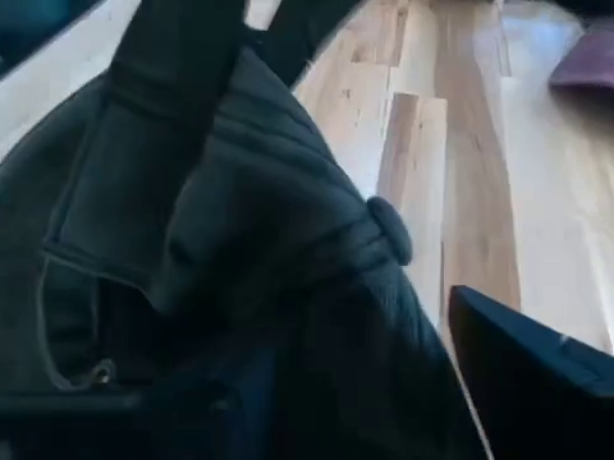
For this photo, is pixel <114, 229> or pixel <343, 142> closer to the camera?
Pixel <114, 229>
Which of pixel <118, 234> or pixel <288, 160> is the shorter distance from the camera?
Pixel <288, 160>
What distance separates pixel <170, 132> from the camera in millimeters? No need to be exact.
99 mm
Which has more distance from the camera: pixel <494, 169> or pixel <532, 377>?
Pixel <494, 169>
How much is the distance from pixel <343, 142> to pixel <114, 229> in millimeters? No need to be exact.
215 mm
